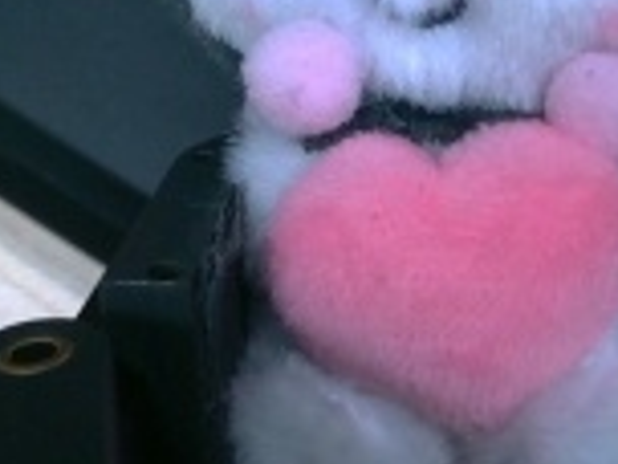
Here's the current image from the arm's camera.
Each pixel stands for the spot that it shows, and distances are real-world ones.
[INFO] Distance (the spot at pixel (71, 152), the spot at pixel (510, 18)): 133 millimetres
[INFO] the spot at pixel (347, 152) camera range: 65 millimetres
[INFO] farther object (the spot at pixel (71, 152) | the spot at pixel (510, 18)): the spot at pixel (71, 152)
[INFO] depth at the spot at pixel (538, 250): 61 millimetres
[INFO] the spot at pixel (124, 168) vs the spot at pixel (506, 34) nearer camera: the spot at pixel (506, 34)
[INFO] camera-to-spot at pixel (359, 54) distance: 65 millimetres
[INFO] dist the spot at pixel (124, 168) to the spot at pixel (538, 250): 128 millimetres
